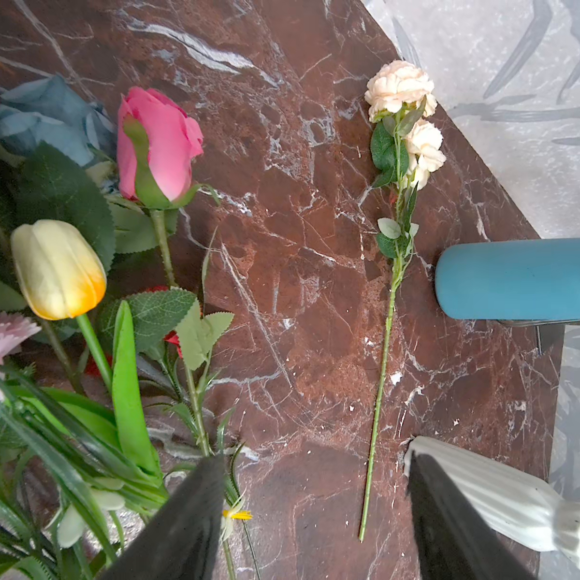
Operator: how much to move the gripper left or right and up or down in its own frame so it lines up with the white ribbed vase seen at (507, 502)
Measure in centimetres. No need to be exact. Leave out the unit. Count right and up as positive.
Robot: [19, -23]
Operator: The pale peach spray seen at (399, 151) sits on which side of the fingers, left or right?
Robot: right
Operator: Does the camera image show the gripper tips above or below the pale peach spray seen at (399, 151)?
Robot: below
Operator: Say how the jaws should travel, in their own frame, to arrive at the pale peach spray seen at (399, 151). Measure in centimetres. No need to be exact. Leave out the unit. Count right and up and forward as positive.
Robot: [9, 5, 34]
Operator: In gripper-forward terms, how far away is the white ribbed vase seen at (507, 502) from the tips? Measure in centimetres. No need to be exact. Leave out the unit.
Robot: 13
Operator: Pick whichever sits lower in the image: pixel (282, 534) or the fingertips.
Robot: pixel (282, 534)
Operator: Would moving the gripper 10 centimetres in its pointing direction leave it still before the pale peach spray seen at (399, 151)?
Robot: yes
